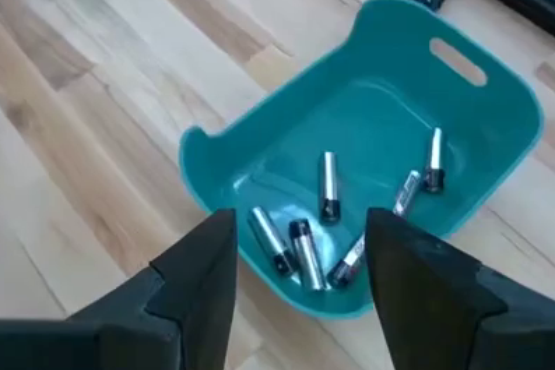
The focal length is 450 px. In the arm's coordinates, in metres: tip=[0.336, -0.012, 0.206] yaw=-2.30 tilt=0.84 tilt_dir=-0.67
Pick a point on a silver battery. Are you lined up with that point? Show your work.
Silver battery: at (413, 182)
Where the gripper would land if lowered vertically: (293, 329)
Offset right in the picture: about 0.090 m
Offset up in the picture: about 0.099 m
Picture right, in the arm's axes = (cos(yaw), sin(yaw)) = (cos(-2.30), sin(-2.30)) = (-0.666, -0.746)
Picture up, in the arm's axes = (-sin(yaw), cos(yaw)) = (0.746, -0.666)
Move = offset right * picture right + offset up * picture up = 0.090 * (-0.666, -0.746) + 0.099 * (0.746, -0.666) = (0.014, -0.133) m
New position = tip + move = (0.336, -0.012) + (0.014, -0.133) = (0.350, -0.145) m
Length of the move = sqrt(0.014^2 + (-0.133)^2) = 0.134 m
Lined up (within 0.02 m)? 0.134 >= 0.02, so no
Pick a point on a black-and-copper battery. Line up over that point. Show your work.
Black-and-copper battery: at (264, 228)
Where the gripper would land if lowered vertically: (293, 329)
Offset right in the picture: about -0.018 m
Offset up in the picture: about 0.065 m
Picture right, in the arm's axes = (cos(yaw), sin(yaw)) = (cos(-2.30), sin(-2.30)) = (-0.666, -0.746)
Picture up, in the arm's axes = (-sin(yaw), cos(yaw)) = (0.746, -0.666)
Move = offset right * picture right + offset up * picture up = -0.018 * (-0.666, -0.746) + 0.065 * (0.746, -0.666) = (0.060, -0.030) m
New position = tip + move = (0.336, -0.012) + (0.060, -0.030) = (0.396, -0.042) m
Length of the move = sqrt(0.060^2 + (-0.030)^2) = 0.067 m
Already lined up (within 0.02 m)? 0.067 >= 0.02, so no
